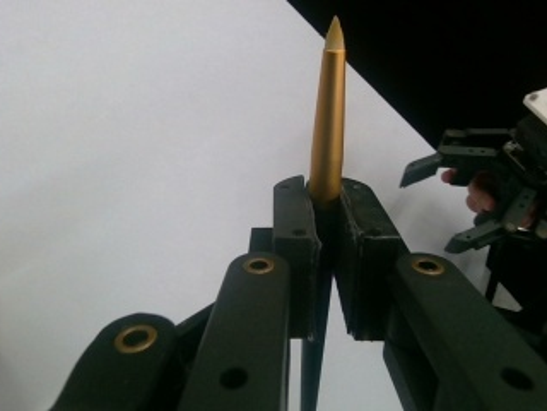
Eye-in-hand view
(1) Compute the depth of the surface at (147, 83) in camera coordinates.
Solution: 0.324m.
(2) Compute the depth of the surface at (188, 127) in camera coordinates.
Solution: 0.322m.
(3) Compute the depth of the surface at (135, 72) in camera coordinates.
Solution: 0.322m.
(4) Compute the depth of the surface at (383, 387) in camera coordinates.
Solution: 0.285m.
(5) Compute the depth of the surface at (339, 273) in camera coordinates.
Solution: 0.094m.
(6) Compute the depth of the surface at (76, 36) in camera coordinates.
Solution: 0.309m.
